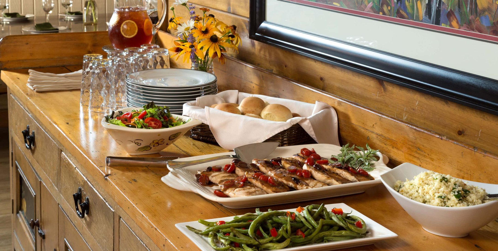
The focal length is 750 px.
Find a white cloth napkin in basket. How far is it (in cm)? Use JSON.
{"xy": [259, 127], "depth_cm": 181.0}
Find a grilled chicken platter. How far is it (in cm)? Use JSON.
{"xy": [279, 175], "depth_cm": 159.9}
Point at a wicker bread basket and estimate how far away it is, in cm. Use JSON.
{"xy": [280, 137], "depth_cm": 182.9}
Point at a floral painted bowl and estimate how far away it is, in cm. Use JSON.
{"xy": [147, 136], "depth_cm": 177.2}
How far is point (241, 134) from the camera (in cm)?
183.0
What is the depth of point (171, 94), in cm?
204.4
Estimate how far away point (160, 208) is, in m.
1.55
